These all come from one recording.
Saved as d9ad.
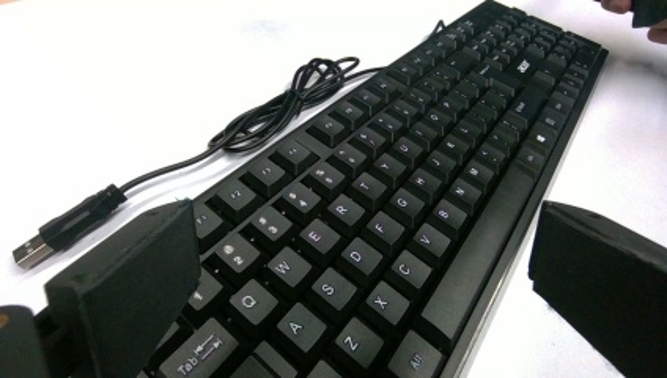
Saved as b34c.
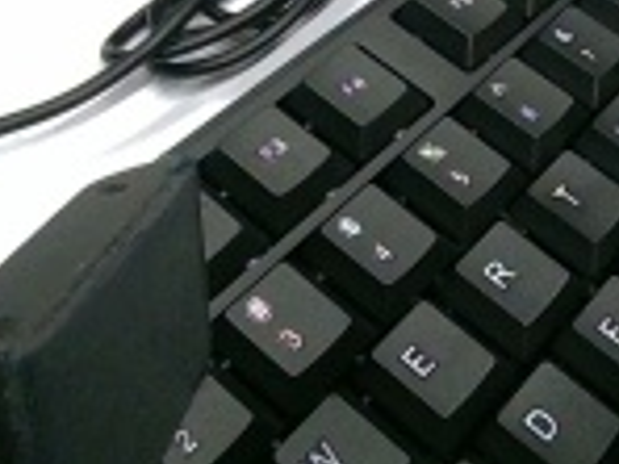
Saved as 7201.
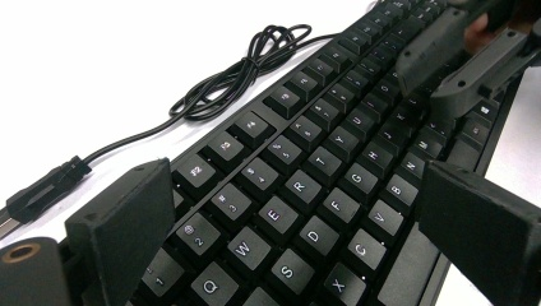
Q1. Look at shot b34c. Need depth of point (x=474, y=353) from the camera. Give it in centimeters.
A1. 13cm.

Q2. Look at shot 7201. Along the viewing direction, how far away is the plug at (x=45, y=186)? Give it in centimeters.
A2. 13cm.

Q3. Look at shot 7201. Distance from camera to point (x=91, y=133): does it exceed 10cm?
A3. Yep.

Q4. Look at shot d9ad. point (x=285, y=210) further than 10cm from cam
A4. Yep.

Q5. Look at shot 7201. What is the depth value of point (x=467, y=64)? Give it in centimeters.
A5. 12cm.

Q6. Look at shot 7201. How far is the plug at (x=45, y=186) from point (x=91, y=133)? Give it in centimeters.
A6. 4cm.

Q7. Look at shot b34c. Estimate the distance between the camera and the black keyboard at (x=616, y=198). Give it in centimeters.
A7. 14cm.

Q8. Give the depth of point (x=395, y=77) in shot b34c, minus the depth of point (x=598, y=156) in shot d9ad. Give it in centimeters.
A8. -8cm.

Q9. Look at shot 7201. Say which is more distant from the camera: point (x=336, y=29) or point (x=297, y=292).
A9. Point (x=336, y=29).

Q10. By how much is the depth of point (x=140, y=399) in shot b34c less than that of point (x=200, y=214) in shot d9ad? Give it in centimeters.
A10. 6cm.

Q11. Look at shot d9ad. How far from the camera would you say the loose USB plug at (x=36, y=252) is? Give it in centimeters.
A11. 14cm.

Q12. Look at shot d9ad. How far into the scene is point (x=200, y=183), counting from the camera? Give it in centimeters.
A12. 18cm.

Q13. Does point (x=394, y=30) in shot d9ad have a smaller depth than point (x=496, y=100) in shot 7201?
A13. Nope.

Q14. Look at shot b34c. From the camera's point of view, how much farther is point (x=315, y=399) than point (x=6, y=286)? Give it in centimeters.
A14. 5cm.

